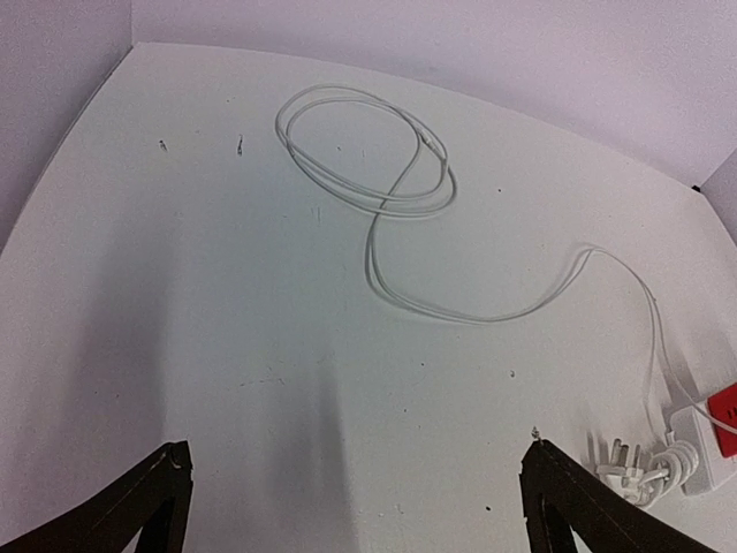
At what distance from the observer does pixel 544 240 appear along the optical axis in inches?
13.25

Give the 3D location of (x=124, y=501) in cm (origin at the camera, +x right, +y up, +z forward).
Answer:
(-4.8, -4.8, 6.2)

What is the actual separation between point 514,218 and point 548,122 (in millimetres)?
316

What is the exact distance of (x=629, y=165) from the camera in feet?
1.77

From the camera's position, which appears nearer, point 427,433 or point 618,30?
point 427,433

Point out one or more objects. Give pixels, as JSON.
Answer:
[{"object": "white cord coils", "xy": [369, 151]}]

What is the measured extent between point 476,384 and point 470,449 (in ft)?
0.14

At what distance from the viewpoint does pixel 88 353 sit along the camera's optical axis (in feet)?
0.58

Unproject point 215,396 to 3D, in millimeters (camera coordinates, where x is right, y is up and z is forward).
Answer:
(-73, -66, 187)

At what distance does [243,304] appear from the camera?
22.2cm

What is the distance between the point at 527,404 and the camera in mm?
232

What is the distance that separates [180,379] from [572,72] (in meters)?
0.60

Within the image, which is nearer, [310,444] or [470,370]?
[310,444]

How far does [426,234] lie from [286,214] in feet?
0.35

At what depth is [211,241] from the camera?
24.0 centimetres

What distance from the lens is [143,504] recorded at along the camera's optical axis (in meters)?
0.07

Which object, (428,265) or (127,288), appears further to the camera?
(428,265)

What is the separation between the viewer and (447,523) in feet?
0.58
